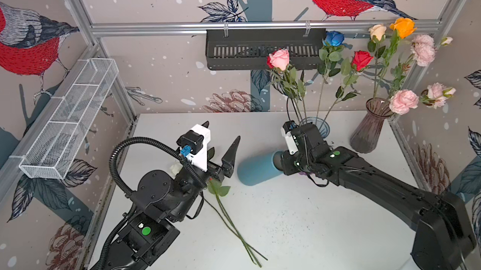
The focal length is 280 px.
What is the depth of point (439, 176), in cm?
98.4
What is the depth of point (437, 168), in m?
0.994
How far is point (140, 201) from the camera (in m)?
0.441
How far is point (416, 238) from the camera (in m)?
0.474
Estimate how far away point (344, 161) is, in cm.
60.4
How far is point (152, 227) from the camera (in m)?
0.495
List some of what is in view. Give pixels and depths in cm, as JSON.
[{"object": "pink grey glass vase", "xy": [365, 137], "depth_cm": 107.1}, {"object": "blue artificial rose", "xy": [329, 67], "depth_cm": 87.1}, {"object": "pink artificial rose", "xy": [286, 80], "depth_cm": 84.5}]
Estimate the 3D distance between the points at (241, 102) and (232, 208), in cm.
51.0
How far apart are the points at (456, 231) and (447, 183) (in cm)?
56.4
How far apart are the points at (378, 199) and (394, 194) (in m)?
0.143
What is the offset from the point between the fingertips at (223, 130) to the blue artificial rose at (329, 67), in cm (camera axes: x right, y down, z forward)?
31.0, -20.8, 26.9
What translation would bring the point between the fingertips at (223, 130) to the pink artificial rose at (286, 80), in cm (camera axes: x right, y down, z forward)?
17.0, -16.1, 24.3
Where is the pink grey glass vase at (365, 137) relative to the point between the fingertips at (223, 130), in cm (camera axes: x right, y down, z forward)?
50.8, 1.6, 46.9
